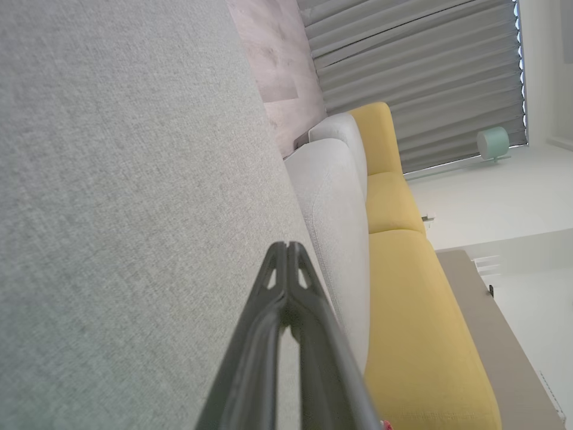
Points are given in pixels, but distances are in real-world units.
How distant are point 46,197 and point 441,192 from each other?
9.998 feet

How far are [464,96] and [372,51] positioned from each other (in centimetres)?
109.7

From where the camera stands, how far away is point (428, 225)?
87.73 inches

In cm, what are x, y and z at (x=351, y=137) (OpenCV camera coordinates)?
(42.4, -50.7, 192.4)

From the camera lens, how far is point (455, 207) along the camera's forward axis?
2.365 meters

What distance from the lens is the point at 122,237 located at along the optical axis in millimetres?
130

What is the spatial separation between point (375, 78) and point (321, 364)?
367.8cm

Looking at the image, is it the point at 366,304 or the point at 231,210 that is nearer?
the point at 231,210

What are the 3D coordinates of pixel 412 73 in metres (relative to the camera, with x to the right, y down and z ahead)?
(1.350, -1.520, 3.162)

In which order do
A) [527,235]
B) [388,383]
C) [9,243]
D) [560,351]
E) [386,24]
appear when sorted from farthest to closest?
[386,24] → [527,235] → [560,351] → [388,383] → [9,243]

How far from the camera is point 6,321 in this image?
88 millimetres

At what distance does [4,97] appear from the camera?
100 millimetres

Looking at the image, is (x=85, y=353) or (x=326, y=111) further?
(x=326, y=111)

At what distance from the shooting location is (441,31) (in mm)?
2967

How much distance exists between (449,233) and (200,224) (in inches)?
87.12

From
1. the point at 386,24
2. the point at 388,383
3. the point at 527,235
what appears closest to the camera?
the point at 388,383

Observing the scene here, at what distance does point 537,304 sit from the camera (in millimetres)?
1560

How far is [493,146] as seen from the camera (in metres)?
2.794

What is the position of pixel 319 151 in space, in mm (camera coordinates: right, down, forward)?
(136, -262, 1216)

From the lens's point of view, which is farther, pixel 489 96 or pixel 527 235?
pixel 489 96

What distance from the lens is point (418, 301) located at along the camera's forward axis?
3.589ft

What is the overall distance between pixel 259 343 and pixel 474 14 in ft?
12.803

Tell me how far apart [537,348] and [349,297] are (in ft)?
4.201
